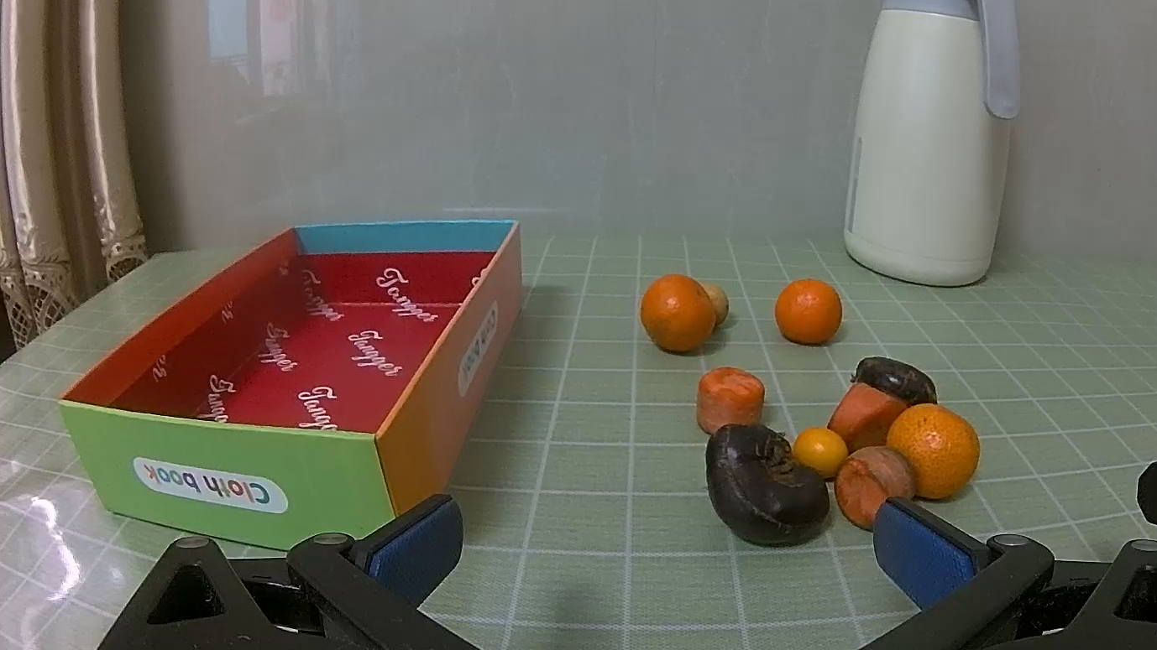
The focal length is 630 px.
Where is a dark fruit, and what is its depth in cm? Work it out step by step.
Location: (771, 499)
Endpoints: (767, 428), (767, 545)
Apparent size = 545 - 428 = 117 px
Actual size ≈ 4.2 cm
Depth = focal length * actual size / apparent size = 630 * 4.2 / 117 = 22.6 cm
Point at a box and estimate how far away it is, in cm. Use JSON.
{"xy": [309, 393], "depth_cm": 28.4}
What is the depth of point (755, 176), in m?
0.544
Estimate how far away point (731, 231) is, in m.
0.563
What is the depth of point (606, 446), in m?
0.267
